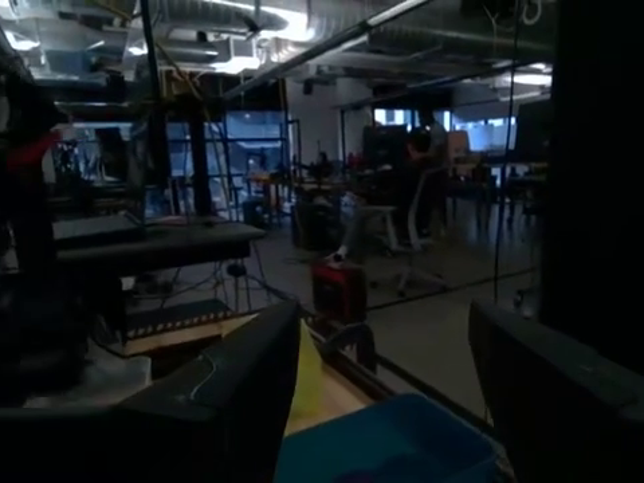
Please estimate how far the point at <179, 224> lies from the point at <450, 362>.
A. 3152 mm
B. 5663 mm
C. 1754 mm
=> C. 1754 mm
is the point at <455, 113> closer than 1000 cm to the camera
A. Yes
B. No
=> A. Yes
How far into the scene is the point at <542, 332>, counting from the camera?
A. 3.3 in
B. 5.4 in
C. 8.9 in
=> A. 3.3 in
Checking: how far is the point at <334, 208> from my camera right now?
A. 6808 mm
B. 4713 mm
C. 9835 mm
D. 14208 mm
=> B. 4713 mm
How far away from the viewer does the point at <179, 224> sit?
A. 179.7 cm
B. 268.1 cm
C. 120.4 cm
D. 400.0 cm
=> C. 120.4 cm
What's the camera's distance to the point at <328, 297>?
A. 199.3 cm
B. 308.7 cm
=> B. 308.7 cm
